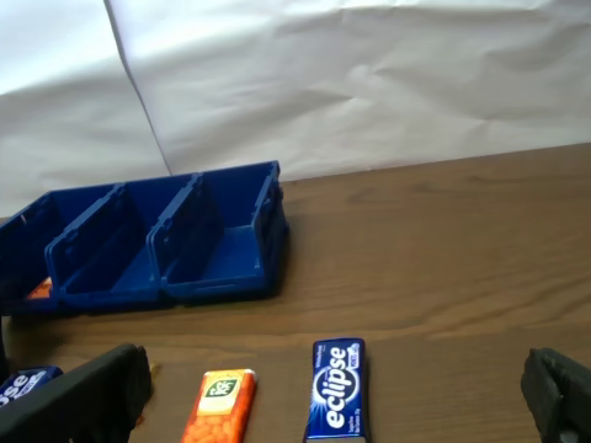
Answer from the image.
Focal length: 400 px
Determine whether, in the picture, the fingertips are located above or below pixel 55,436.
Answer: above
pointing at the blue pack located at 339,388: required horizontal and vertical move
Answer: 0.1 inches left; 5.5 inches down
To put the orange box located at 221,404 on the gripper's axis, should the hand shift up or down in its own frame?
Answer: down
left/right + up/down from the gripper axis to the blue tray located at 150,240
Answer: 6.9 inches left; 4.3 inches down
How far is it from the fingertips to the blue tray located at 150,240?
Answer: 12.3 inches
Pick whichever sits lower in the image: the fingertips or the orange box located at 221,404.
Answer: the orange box located at 221,404
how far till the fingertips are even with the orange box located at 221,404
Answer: 4.2 inches
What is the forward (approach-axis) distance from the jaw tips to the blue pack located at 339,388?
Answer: 4.1 inches
